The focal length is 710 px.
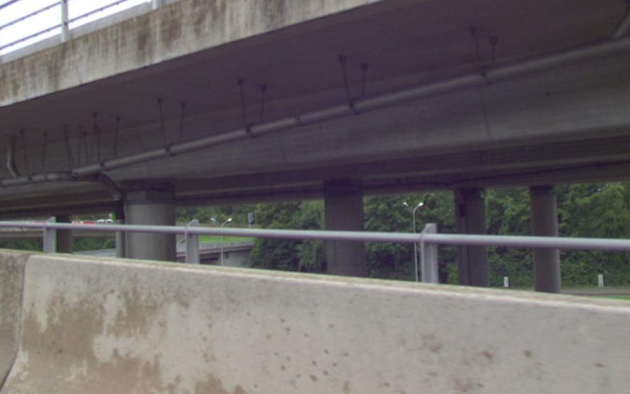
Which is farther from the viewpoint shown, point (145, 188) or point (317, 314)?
point (317, 314)

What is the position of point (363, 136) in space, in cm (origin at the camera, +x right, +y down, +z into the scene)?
(78, -95, 1137)

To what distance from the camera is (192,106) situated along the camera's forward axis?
41.7 feet

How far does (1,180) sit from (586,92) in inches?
500

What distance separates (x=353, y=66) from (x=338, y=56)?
550mm

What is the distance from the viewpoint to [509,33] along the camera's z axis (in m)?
8.54

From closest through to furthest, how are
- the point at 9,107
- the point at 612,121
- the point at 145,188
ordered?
the point at 612,121 < the point at 9,107 < the point at 145,188

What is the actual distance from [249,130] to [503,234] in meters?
9.29

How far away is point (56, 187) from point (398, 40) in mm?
11652

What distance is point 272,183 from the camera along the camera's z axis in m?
23.0

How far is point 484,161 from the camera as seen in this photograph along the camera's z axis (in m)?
18.1

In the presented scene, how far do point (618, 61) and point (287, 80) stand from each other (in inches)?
184

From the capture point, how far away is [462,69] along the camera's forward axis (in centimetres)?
992

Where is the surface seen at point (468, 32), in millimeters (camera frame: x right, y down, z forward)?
(1830, -1911, 8457)

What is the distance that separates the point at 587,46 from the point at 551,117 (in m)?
1.05

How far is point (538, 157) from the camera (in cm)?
1714

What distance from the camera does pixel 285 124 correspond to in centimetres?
1040

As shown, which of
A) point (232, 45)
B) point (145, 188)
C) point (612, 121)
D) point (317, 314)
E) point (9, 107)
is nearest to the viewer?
point (232, 45)

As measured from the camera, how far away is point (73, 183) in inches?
589

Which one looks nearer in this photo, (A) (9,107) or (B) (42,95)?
(B) (42,95)

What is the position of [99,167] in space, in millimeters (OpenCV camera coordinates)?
(-4072, -541, 13529)

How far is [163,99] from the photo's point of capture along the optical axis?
12.0 meters

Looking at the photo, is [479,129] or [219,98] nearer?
[479,129]
